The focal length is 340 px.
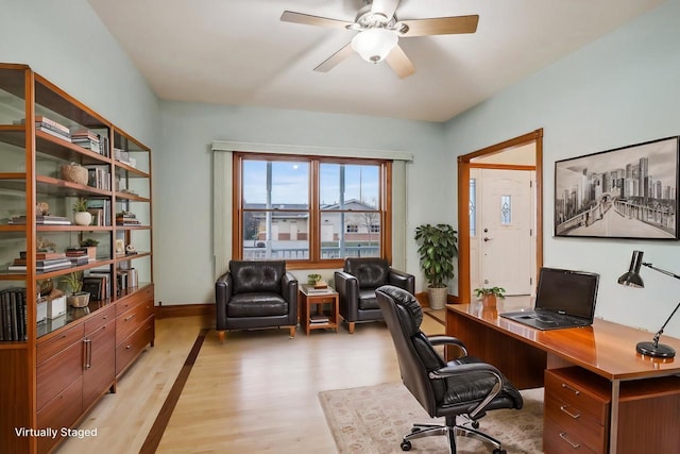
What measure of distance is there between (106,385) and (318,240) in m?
3.21

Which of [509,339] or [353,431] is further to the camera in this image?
[509,339]

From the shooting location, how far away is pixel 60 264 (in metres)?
2.02

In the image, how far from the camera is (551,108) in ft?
12.0

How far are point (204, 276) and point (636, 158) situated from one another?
5014 millimetres

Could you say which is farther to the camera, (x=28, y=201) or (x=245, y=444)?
(x=245, y=444)

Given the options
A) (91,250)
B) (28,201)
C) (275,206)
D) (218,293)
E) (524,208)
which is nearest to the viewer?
(28,201)

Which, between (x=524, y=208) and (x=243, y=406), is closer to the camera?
(x=243, y=406)

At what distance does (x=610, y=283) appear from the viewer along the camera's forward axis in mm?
3076

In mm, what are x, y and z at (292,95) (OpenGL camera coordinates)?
(-623, 1736, -4535)

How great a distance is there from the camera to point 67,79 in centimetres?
248

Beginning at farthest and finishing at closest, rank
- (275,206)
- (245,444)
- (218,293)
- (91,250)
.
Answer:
1. (275,206)
2. (218,293)
3. (91,250)
4. (245,444)

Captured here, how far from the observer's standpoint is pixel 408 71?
3.19 metres

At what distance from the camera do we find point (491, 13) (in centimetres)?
278

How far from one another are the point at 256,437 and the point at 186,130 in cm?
412

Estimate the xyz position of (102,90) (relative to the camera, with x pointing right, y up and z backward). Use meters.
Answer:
(-2.09, 1.19, -3.02)

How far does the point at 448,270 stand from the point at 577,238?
7.21 feet

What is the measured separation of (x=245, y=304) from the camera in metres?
3.93

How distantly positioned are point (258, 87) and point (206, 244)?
2.26 metres

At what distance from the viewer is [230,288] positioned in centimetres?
411

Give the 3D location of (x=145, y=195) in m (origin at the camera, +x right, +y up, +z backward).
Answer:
(-2.34, 0.38, -4.13)

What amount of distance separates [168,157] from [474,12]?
161 inches

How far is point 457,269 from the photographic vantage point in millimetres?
5438
